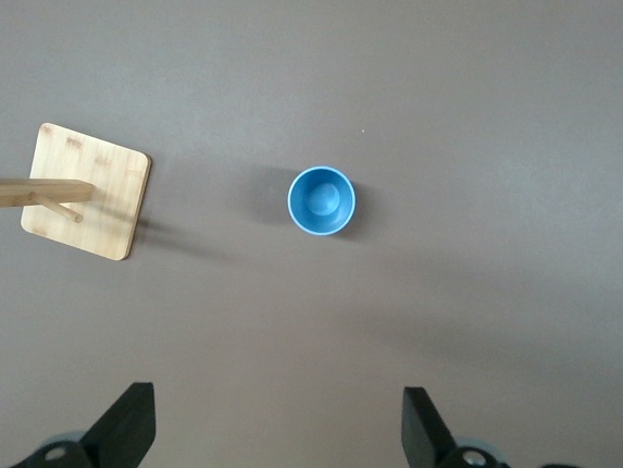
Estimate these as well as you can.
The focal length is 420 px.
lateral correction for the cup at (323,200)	right
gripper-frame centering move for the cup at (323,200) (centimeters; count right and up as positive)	3, 9
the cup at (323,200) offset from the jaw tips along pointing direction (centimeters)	43
